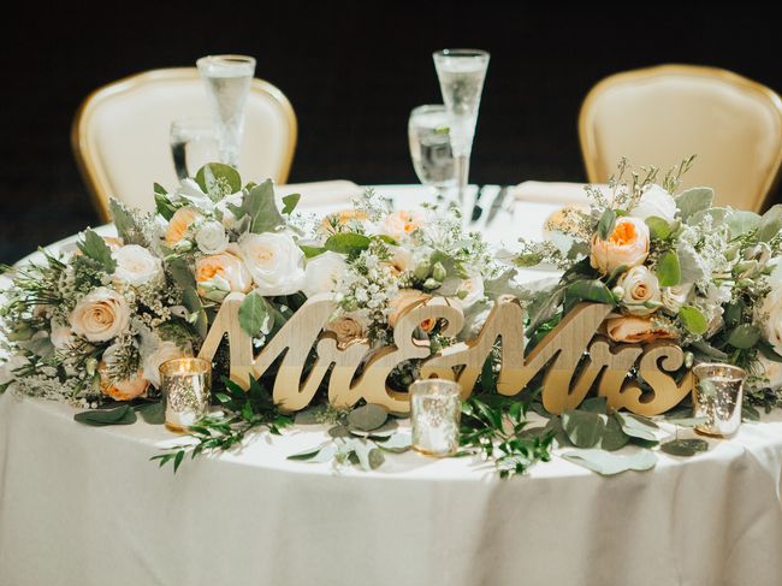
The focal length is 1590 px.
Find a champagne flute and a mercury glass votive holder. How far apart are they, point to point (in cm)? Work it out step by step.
Champagne flute: pixel (461, 102), depth: about 209.3 cm
Mercury glass votive holder: pixel (718, 397), depth: about 162.2 cm
Offset across the image: about 44.1 cm
Depth offset = 209.3 - 162.2 = 47.1 cm
Straight-line distance = sqrt(offset across the image^2 + depth offset^2) = sqrt(44.1^2 + 47.1^2) = 64.5 cm
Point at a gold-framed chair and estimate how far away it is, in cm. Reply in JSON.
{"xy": [143, 135], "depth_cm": 279.5}
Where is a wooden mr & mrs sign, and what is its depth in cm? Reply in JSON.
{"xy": [452, 359], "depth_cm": 166.5}
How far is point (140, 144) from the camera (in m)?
2.782
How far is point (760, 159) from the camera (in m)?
2.781
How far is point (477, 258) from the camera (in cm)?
168.5
